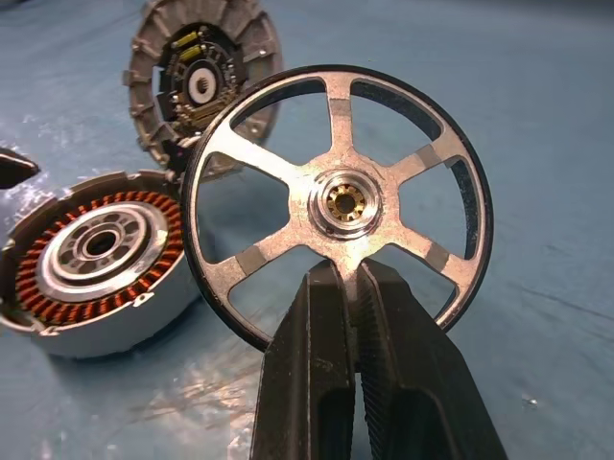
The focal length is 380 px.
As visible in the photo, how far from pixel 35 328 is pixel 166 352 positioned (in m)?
0.052

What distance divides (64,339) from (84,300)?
17mm

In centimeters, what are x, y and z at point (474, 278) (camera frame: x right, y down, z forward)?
(4.6, 1.2, 10.0)

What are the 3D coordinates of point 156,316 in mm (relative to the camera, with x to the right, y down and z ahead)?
(-61, 37, 162)

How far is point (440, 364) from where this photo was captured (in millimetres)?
64

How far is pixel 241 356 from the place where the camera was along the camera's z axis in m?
0.162

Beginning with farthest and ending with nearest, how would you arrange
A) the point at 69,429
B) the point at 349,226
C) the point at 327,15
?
the point at 327,15, the point at 69,429, the point at 349,226

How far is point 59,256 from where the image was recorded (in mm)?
176

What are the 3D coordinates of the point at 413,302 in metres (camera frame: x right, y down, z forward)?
(0.023, 0.015, 0.078)

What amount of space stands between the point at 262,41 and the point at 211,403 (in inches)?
6.06

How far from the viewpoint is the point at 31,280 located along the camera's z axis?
171 millimetres

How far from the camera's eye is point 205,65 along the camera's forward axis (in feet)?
0.585

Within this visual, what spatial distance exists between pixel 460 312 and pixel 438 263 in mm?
14

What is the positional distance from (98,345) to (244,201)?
0.354ft

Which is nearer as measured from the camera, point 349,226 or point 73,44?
point 349,226

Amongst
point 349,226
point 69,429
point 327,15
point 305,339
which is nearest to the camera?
point 305,339

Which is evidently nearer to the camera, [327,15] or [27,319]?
[27,319]

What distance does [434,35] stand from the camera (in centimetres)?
34.2

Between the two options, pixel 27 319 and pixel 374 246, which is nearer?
pixel 374 246

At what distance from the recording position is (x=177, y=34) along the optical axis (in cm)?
17.9

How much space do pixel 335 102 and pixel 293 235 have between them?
39 mm

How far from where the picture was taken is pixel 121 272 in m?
0.167

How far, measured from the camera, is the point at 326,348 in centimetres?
6.6
